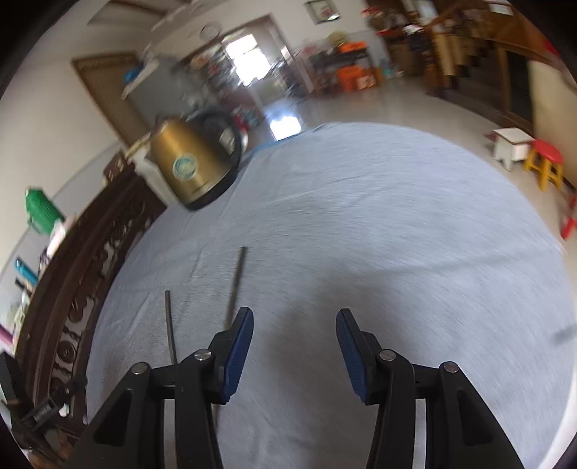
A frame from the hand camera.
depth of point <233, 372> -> Roughly 7.3 centimeters from the viewpoint.
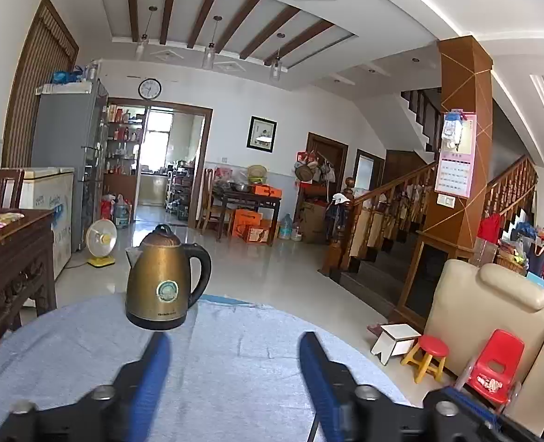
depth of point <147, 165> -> Roughly 439.4 centimeters from the viewpoint.
